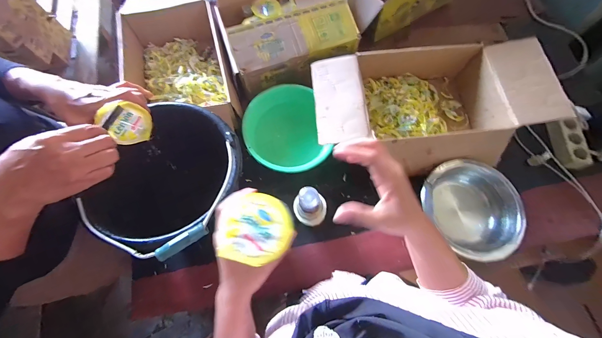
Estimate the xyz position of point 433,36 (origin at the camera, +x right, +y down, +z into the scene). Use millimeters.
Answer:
(528, -529, 1011)

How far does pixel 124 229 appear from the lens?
1.613ft

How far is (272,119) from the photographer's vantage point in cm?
67.6

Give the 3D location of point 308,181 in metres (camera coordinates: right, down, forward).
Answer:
(0.019, 0.033, 0.674)

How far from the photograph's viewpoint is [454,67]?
710mm

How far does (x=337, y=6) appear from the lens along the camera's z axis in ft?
2.171

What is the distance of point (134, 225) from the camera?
50.3 cm

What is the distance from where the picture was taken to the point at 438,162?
23.72 inches

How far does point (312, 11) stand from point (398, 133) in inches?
15.21

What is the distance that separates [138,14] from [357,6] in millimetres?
616

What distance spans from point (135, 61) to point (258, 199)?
73.7 cm

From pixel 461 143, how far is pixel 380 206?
1.329 ft

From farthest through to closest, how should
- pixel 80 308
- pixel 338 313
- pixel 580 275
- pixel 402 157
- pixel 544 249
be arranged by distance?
pixel 80 308 → pixel 580 275 → pixel 544 249 → pixel 402 157 → pixel 338 313

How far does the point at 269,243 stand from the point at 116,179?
0.378 meters

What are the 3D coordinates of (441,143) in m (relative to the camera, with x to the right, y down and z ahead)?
(0.315, -0.057, 0.571)

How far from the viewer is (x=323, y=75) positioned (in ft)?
2.069

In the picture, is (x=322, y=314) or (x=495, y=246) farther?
(x=495, y=246)

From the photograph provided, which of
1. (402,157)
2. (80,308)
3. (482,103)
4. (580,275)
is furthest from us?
(80,308)

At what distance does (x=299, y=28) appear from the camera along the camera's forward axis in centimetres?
65.0

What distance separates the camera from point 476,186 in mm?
630

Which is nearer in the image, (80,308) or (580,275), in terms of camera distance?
(580,275)

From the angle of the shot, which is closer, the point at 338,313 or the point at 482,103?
the point at 338,313

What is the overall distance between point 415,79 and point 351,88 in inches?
9.53
